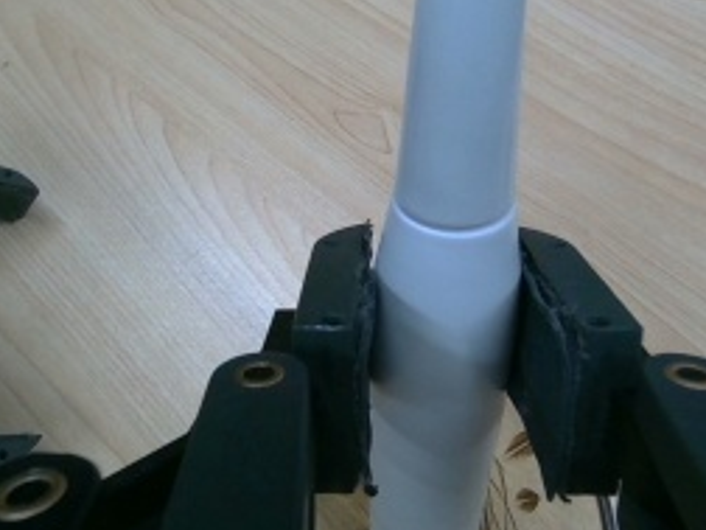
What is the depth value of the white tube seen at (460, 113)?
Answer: 7.7 centimeters
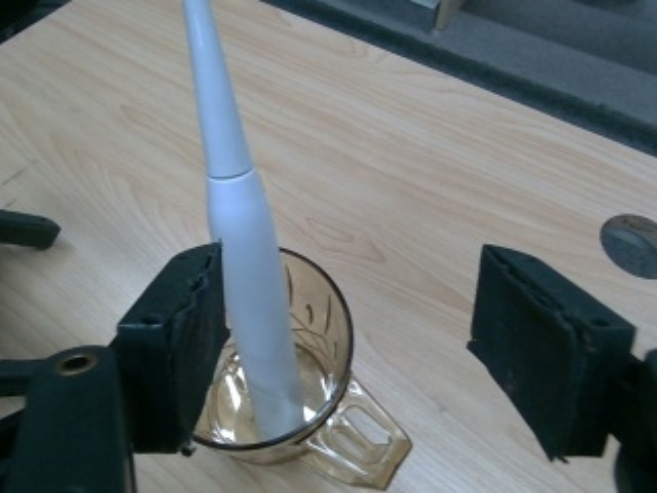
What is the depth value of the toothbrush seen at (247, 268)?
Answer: 15.6 centimeters
